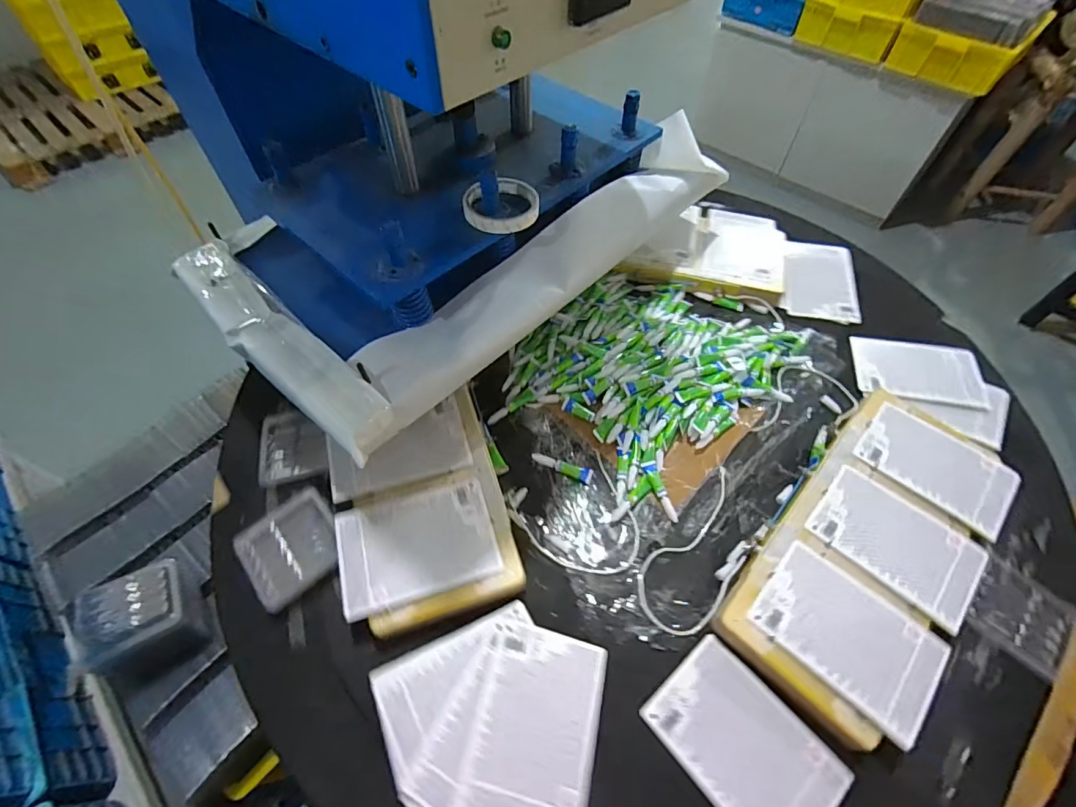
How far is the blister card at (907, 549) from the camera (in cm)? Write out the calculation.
Edges: (823, 493), (974, 595)
True size ≈ 21.2 cm
Apparent size = √((974 - 823)² + (595 - 493)²) = 182 px
Focal length ≈ 480 px
Distance from the camera = focal length × true size / apparent size = 480 × 21.2 / 182 = 55.9 cm
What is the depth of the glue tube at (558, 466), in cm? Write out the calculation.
Edges: (532, 459), (592, 478)
True size ≈ 8.4 cm
Apparent size = √((592 - 532)² + (478 - 459)²) = 63 px
Distance from the camera = focal length × true size / apparent size = 480 × 8.4 / 63 = 64.0 cm
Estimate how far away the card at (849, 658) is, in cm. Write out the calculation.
Edges: (766, 581), (931, 705)
True size ≈ 21.5 cm
Apparent size = √((931 - 766)² + (705 - 581)²) = 206 px
Distance from the camera = focal length × true size / apparent size = 480 × 21.5 / 206 = 50.1 cm
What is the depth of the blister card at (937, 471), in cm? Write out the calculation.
Edges: (869, 423), (1009, 511)
True size ≈ 21.2 cm
Apparent size = √((1009 - 869)² + (511 - 423)²) = 165 px
Distance from the camera = focal length × true size / apparent size = 480 × 21.2 / 165 = 61.7 cm
